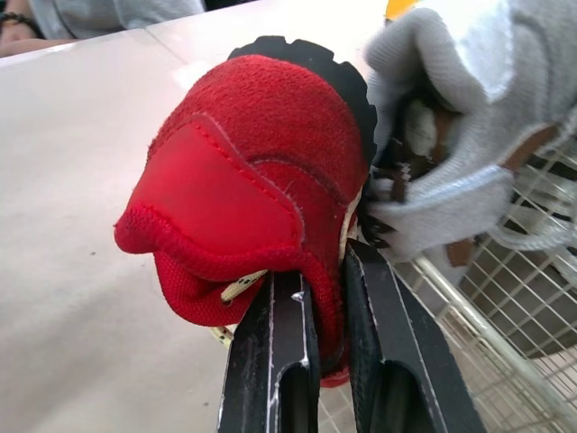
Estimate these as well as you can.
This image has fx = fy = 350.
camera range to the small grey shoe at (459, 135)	102 millimetres
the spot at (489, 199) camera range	105 millimetres
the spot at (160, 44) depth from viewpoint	528 millimetres
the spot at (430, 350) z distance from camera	60 millimetres
